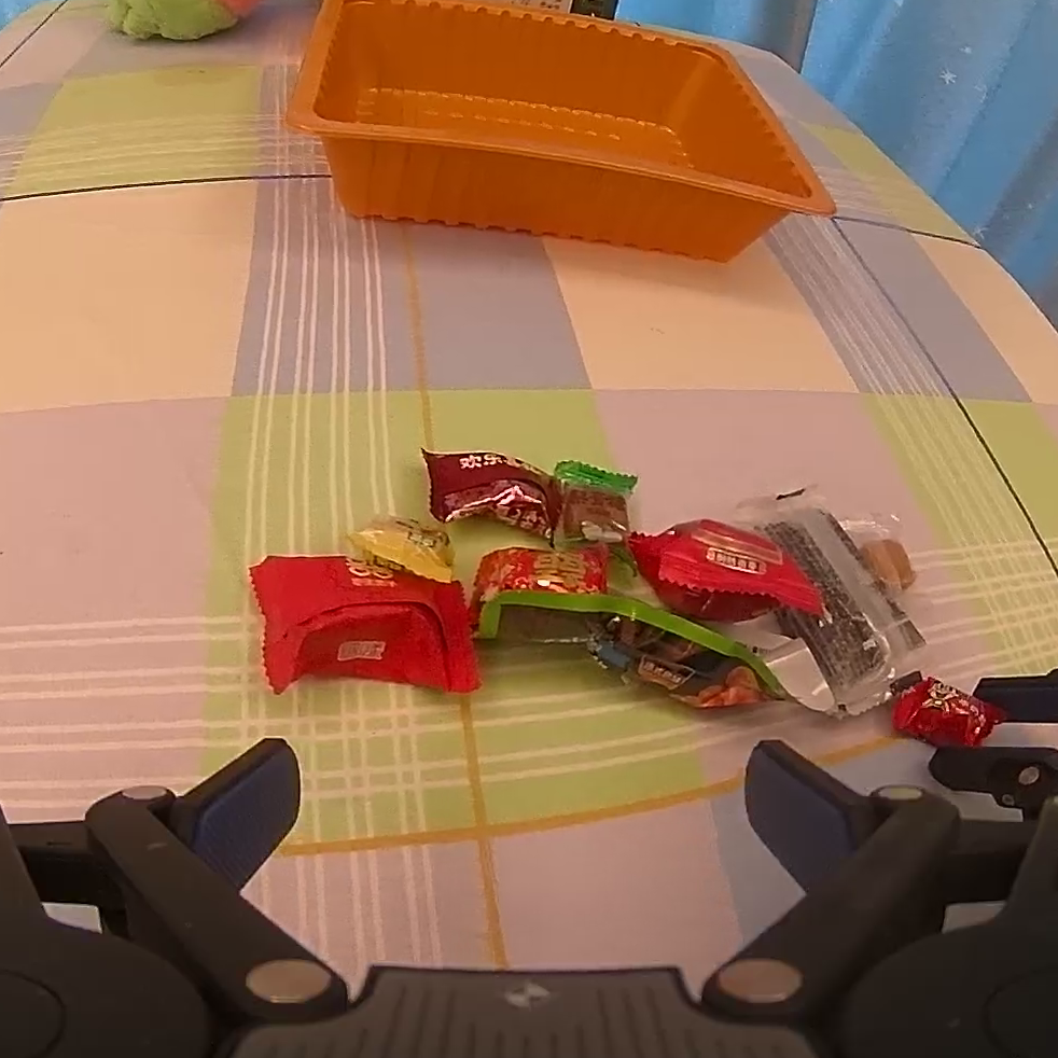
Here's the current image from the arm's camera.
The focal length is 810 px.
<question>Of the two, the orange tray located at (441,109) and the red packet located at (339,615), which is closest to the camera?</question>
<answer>red packet</answer>
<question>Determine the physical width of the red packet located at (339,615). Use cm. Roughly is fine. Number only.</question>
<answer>3</answer>
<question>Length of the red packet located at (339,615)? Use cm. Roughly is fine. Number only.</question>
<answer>6</answer>
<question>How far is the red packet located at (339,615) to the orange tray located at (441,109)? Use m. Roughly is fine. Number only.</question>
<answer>0.38</answer>
